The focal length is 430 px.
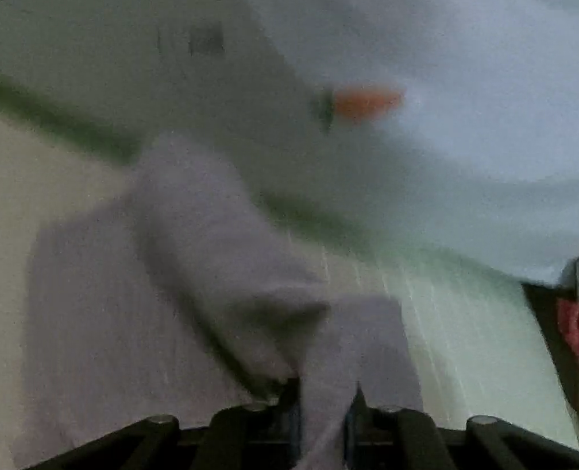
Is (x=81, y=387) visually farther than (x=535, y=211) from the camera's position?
No

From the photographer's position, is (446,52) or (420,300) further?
(420,300)

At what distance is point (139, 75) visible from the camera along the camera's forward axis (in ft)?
0.980

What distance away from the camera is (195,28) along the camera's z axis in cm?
26.2

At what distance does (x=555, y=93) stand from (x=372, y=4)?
0.578 feet

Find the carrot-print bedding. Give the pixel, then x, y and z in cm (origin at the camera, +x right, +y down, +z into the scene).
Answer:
(440, 43), at (10.3, -14.0, 26.9)

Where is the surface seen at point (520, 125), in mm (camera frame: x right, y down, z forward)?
(197, -101, 323)

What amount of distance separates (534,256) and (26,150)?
60.1 centimetres

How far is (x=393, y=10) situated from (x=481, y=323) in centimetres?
37.8

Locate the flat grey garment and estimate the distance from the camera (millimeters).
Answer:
(107,319), 242 millimeters

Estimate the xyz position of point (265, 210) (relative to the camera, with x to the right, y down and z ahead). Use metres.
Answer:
(-0.023, -0.023, 0.402)

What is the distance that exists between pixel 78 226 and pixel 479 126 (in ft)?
1.069

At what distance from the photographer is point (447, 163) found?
0.366m

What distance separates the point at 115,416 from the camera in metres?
0.207

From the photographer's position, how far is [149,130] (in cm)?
34.9

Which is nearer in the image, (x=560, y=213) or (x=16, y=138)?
(x=16, y=138)

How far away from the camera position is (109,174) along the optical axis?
33.3cm

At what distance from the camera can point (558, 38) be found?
0.255m

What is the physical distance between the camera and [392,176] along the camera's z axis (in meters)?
0.384
